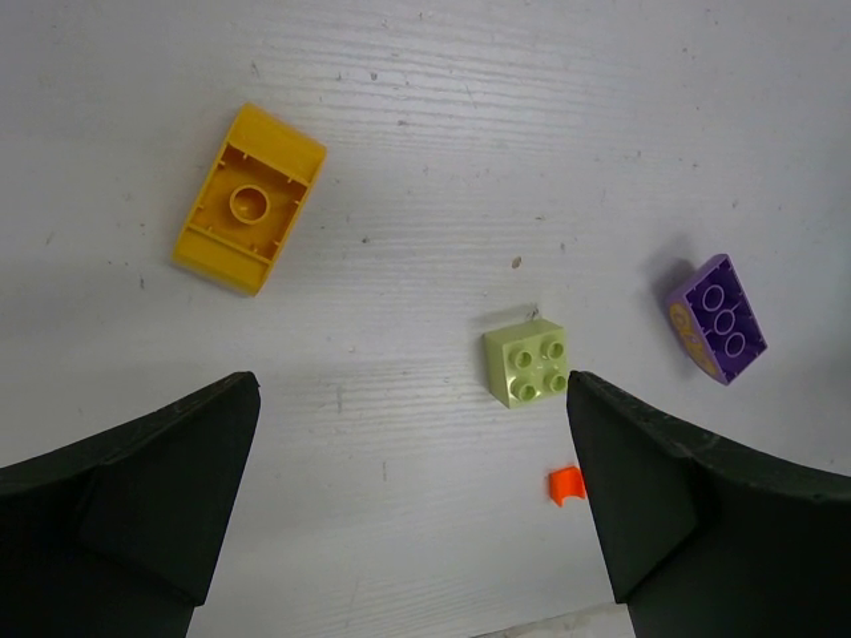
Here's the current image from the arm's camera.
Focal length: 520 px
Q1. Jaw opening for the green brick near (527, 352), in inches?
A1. 1.4 in

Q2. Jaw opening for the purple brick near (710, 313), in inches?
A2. 1.5 in

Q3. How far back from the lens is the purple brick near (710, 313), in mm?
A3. 255 mm

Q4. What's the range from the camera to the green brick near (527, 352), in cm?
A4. 22.4 cm

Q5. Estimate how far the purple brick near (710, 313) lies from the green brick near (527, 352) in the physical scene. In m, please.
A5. 0.103 m

